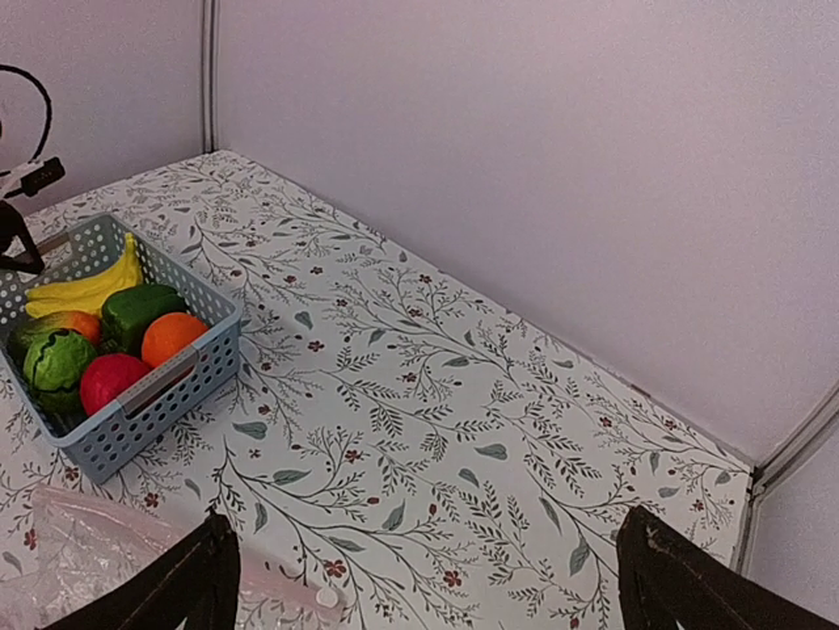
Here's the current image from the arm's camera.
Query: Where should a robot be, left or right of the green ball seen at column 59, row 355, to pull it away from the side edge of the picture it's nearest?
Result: right
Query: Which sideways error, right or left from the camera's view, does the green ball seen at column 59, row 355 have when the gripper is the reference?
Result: left
